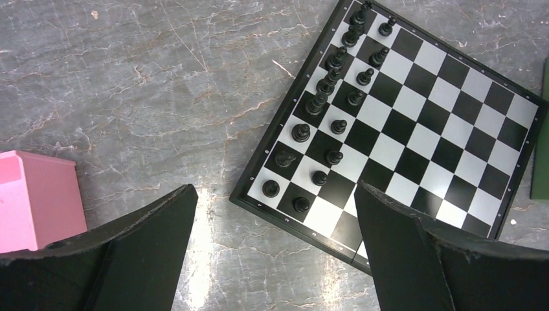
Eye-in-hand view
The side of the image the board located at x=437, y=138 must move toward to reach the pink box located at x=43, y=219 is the left.
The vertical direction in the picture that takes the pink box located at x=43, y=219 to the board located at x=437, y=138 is up.
